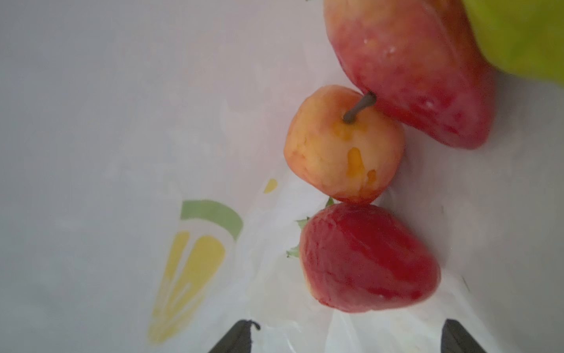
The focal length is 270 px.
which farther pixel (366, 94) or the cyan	not in the image
estimated 3D distance, pixel (443, 346) to the red strawberry located at (366, 257) (mm)	35
pixel of the larger red-yellow fruit	(407, 51)
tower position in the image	tower not found
